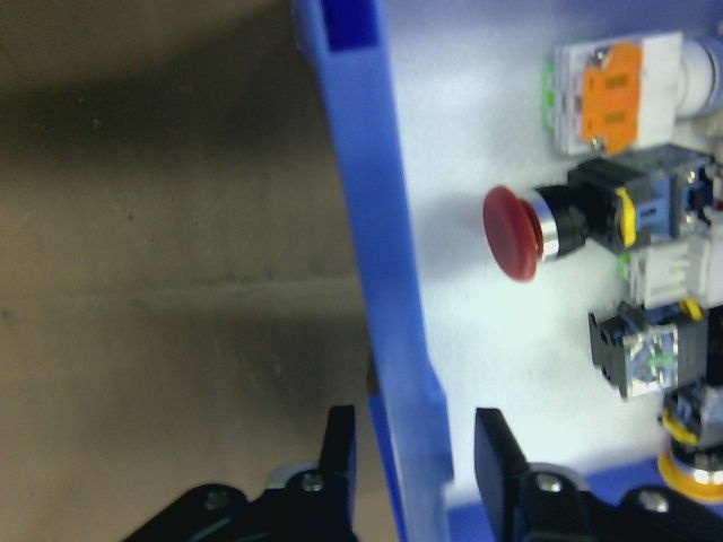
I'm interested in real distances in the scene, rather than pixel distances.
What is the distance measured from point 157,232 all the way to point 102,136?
0.144 feet

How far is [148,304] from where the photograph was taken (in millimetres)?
239

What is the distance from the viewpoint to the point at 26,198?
0.213 metres

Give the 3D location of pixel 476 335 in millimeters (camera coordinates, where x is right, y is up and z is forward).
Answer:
(55, -32, 261)

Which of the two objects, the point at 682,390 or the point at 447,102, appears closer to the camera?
the point at 447,102

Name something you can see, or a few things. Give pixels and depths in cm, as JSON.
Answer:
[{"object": "red mushroom button", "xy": [515, 233], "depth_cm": 20.0}]

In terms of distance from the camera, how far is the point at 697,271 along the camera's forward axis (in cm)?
21.3

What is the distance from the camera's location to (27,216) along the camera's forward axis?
21.6 cm

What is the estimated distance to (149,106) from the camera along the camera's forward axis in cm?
20.6

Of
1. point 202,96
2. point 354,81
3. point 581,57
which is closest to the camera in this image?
point 354,81

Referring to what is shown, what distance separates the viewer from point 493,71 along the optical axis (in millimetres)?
209

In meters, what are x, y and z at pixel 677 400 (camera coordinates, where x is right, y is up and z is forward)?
(0.155, -0.064, 0.260)

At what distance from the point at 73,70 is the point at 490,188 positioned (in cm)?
17.3

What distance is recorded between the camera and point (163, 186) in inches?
8.63

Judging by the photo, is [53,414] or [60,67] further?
[53,414]

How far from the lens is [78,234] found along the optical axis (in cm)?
22.2

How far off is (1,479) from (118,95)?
0.205m

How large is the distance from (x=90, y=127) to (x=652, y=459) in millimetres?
345
